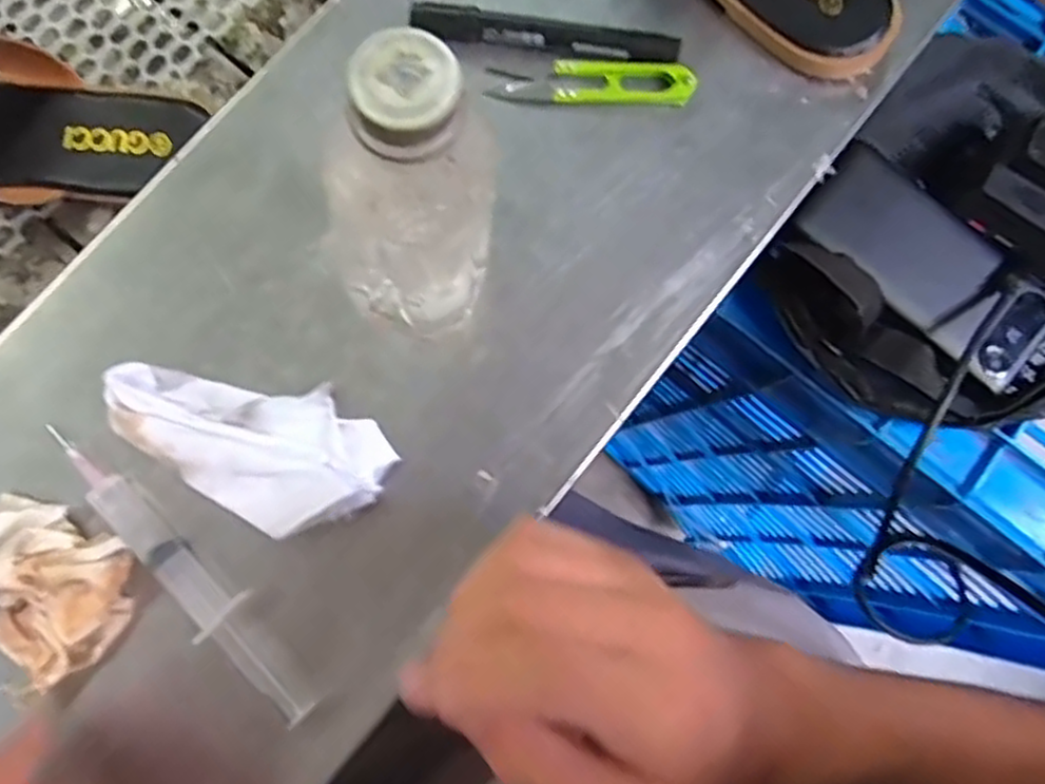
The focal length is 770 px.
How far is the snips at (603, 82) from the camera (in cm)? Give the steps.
Edges: (487, 89), (694, 92)
True size ~ 10.3 cm
Apparent size = sqrt((694 - 487)**2 + (92 - 89)**2) = 207 px
Distance from the camera = focal length * true size / apparent size = 770 * 10.3 / 207 = 38.3 cm
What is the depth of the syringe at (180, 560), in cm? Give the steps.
Edges: (45, 427), (305, 680)
True size ~ 15.8 cm
Apparent size = sqrt((305 - 45)**2 + (680 - 427)**2) = 363 px
Distance from the camera = focal length * true size / apparent size = 770 * 15.8 / 363 = 33.5 cm
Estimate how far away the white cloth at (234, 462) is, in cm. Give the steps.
Edges: (125, 362), (363, 508)
True size ~ 12.5 cm
Apparent size = sqrt((363 - 125)**2 + (508 - 362)**2) = 279 px
Distance from the camera = focal length * true size / apparent size = 770 * 12.5 / 279 = 34.5 cm
